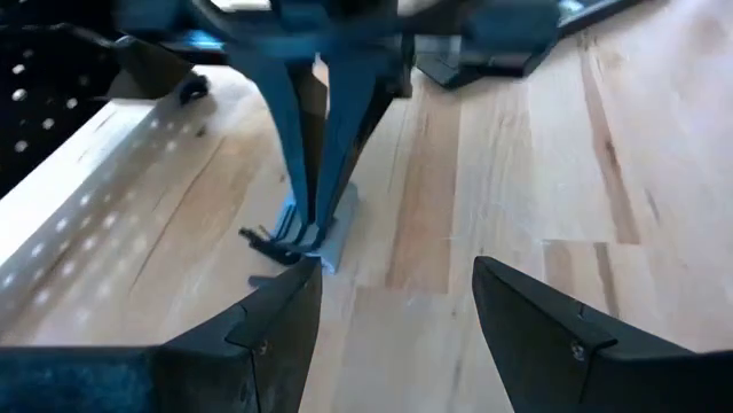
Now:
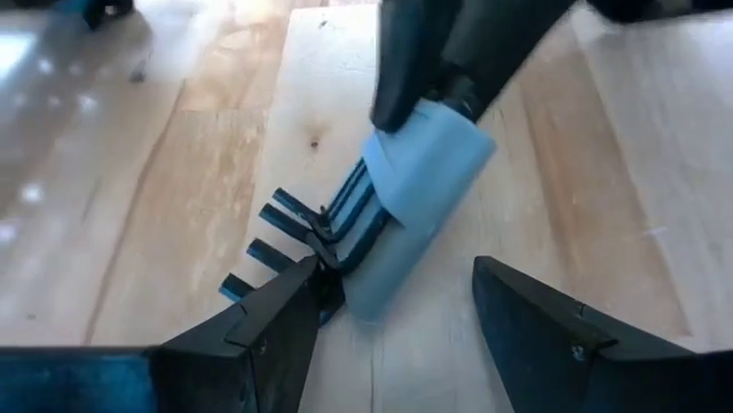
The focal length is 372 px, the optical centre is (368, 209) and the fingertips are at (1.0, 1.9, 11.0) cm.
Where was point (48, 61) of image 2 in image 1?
[156, 122]
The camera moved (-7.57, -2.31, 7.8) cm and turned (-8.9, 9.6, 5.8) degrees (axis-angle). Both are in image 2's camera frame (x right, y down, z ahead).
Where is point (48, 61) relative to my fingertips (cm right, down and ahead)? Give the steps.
Same point in image 1: (156, 122)
Lens distortion: small, but the point shifts too little to triangulate reliably
Estimated depth ~ 18.6 cm
Right of the camera ~ -16.2 cm
Down from the camera ~ -7.5 cm
Offset = (right, down, depth) - fingertips = (-16.2, -7.5, 18.6) - (1.0, 1.9, 11.0) = (-17.2, -9.4, 7.6) cm
Between the fingers? no
